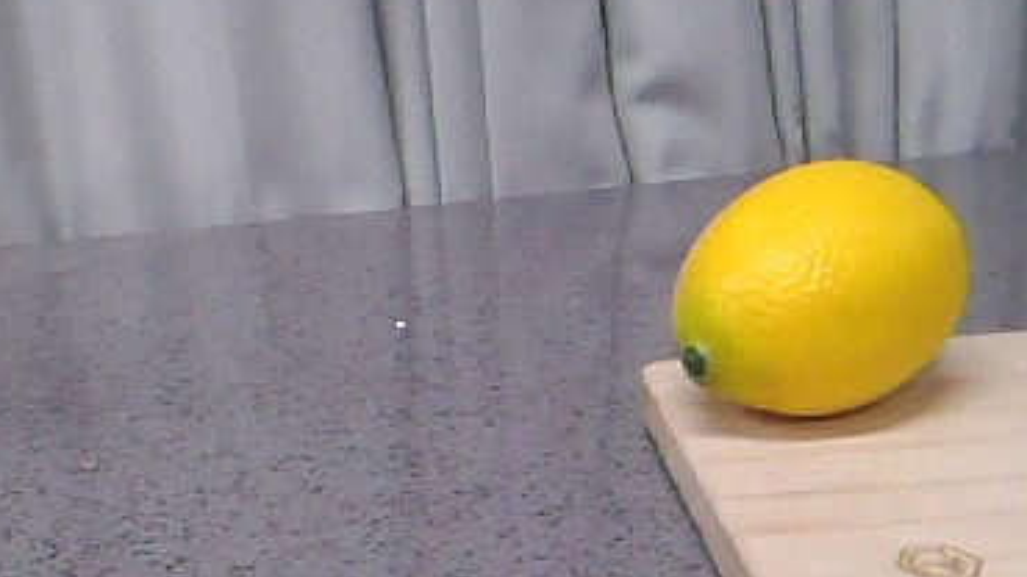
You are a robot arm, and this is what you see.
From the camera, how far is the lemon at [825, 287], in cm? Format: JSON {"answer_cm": 35.0}
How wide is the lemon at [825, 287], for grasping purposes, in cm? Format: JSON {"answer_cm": 7.6}
